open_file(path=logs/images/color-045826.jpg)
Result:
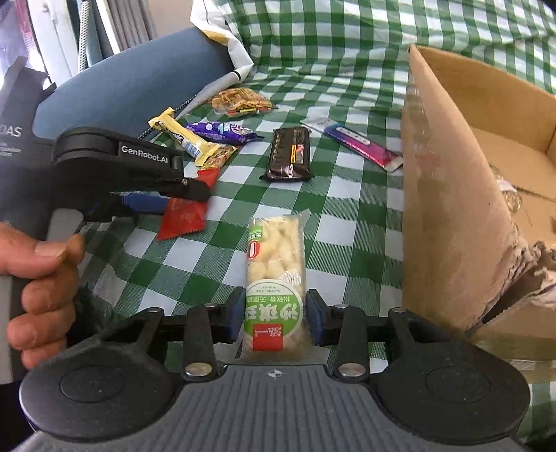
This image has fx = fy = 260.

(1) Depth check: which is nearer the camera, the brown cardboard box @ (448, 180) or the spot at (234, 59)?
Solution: the brown cardboard box @ (448, 180)
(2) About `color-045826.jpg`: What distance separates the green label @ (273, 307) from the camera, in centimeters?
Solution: approximately 12.1 cm
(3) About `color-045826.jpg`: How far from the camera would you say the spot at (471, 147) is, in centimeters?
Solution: approximately 8.7 cm
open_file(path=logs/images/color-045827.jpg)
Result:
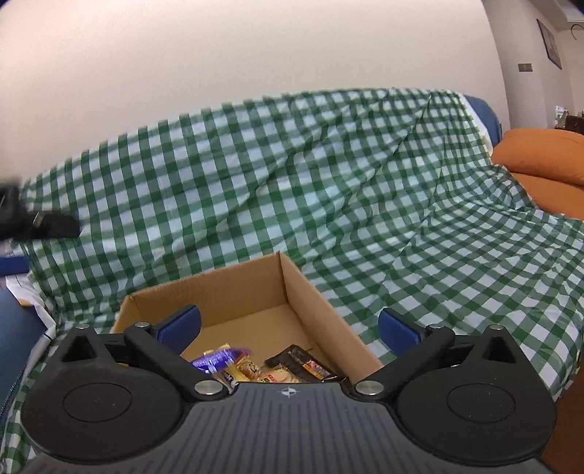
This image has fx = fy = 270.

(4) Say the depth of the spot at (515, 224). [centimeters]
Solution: approximately 58.8 cm
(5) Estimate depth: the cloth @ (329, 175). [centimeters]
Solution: approximately 71.7 cm
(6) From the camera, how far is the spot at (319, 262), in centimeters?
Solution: approximately 63.3 cm
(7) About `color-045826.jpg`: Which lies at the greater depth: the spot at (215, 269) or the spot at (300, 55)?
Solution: the spot at (300, 55)
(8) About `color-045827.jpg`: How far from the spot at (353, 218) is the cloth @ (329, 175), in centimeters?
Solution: approximately 13.4 cm
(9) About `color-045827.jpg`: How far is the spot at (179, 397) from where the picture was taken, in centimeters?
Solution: approximately 5.1 cm
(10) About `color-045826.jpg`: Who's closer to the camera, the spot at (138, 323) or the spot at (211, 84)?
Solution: the spot at (138, 323)
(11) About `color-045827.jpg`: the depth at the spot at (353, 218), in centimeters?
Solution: approximately 69.3 cm
